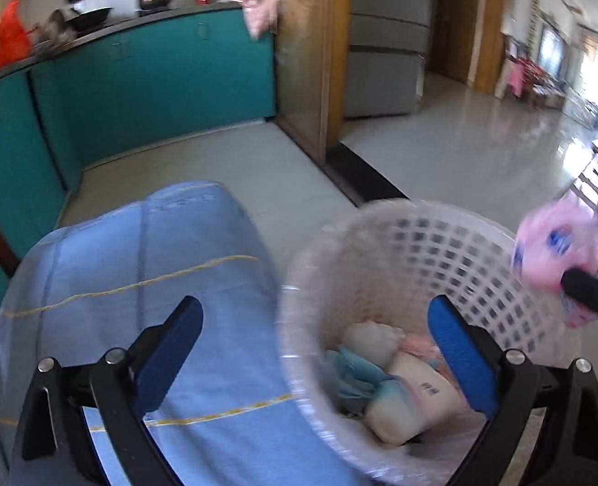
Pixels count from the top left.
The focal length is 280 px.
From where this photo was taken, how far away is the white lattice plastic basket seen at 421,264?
approx. 12.2 inches
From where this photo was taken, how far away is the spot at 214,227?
approx. 12.5 inches
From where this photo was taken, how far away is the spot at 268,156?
approx. 52.0 inches
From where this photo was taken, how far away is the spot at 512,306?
approx. 9.6 inches
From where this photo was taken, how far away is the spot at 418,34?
approx. 53.0 inches
